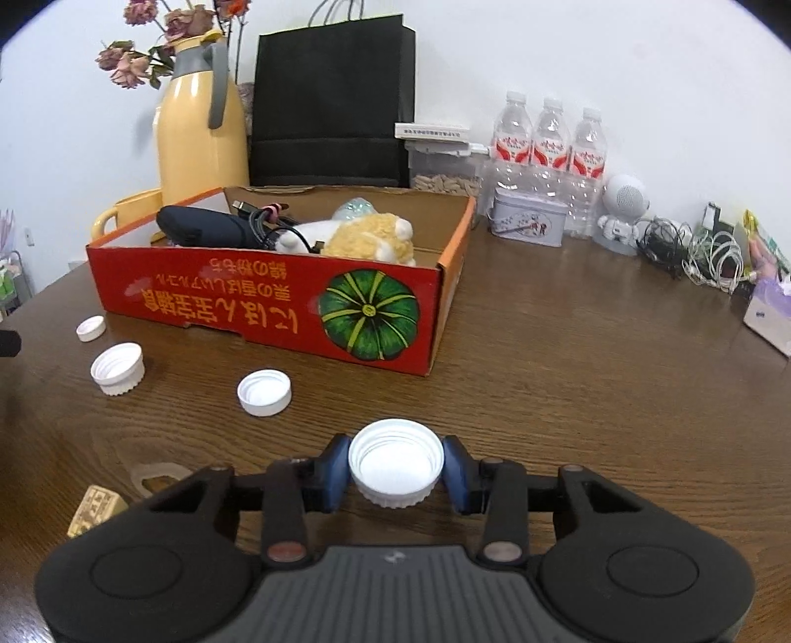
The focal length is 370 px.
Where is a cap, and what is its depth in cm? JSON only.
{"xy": [396, 458], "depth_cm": 13.0}
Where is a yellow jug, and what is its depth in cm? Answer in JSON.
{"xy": [198, 121], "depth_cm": 36.3}
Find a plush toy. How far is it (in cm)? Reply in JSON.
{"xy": [385, 228], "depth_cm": 25.9}
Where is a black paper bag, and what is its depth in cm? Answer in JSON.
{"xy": [333, 88], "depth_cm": 43.5}
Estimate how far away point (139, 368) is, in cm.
20.2
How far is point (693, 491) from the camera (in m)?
0.145
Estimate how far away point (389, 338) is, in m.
0.210
